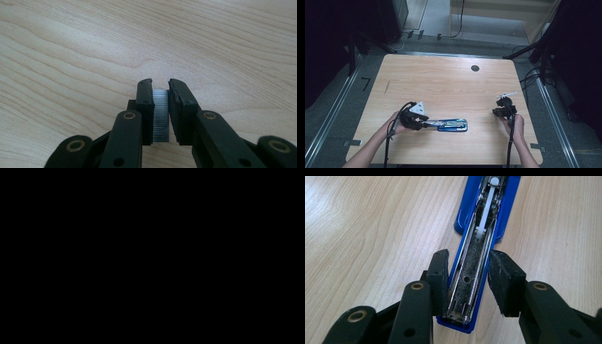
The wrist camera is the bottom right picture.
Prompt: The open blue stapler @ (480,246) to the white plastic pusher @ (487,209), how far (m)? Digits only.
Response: 0.031

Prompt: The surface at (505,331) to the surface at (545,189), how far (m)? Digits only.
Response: 0.166

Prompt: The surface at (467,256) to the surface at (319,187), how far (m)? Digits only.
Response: 0.178

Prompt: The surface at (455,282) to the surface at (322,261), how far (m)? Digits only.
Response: 0.127

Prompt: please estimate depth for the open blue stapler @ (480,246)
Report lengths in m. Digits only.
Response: 0.102

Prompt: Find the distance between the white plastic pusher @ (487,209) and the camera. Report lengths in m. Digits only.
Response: 0.112

